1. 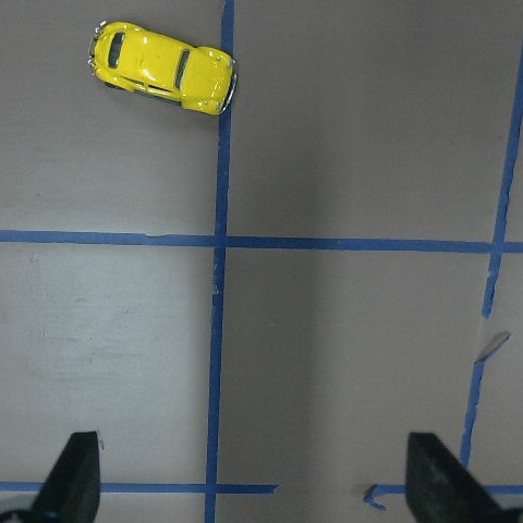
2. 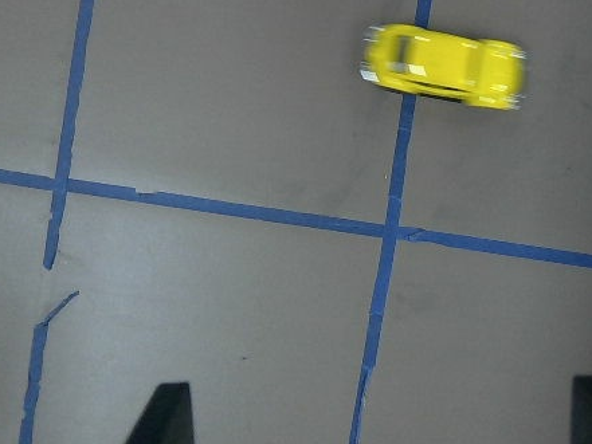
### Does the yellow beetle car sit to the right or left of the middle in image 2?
Right

